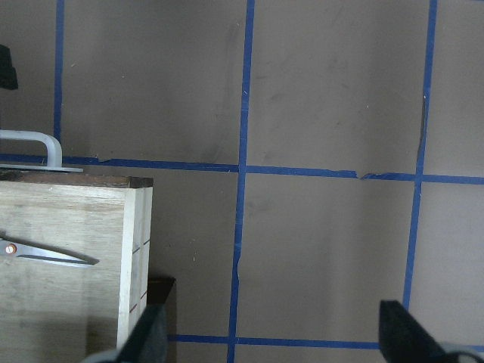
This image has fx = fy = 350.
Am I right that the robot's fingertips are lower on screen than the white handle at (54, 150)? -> yes
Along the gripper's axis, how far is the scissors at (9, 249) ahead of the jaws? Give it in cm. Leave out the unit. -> 17.3
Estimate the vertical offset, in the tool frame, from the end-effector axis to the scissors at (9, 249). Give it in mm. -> 25 down
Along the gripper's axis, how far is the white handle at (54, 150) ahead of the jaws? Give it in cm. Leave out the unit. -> 15.5
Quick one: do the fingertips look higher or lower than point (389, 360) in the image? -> higher
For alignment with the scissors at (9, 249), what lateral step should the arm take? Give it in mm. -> 240 to the left
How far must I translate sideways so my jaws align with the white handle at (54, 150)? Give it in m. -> 0.180 to the left
